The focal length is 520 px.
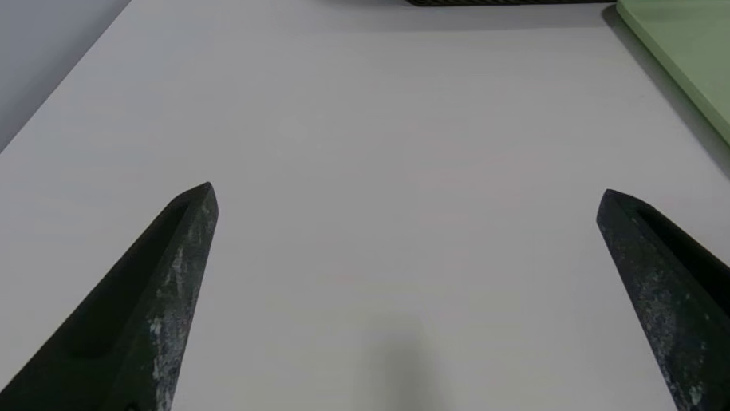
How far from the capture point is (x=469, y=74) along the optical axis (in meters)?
0.36

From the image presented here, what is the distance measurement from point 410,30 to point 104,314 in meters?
0.38

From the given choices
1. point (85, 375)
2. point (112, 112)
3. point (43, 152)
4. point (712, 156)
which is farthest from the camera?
point (112, 112)

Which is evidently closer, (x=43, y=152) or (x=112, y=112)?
(x=43, y=152)

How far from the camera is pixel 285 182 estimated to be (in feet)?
0.92

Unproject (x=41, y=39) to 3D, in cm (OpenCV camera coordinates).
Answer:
(-23.9, -12.3, 38.1)

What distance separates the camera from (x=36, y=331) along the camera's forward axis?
213 mm

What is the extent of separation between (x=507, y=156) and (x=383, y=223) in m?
0.09

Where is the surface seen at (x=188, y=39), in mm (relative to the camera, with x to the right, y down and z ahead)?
(-144, -135, 422)

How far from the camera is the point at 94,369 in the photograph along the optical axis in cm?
7.0

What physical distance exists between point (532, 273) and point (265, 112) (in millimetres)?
197

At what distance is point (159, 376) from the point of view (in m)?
0.08

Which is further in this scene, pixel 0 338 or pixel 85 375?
pixel 0 338

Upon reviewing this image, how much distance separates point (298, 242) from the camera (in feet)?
0.81

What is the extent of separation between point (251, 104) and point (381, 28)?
0.471ft

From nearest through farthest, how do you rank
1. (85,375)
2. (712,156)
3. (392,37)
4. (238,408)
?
(85,375) → (238,408) → (712,156) → (392,37)

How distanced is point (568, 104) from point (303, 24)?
22.7cm

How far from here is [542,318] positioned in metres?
0.21

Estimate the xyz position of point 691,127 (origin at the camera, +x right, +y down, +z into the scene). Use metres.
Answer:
(0.195, -0.046, 0.305)

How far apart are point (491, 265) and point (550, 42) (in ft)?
0.78

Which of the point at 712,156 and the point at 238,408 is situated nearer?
the point at 238,408

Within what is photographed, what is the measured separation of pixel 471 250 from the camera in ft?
0.78

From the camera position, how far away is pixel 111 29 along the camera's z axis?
44.4 centimetres
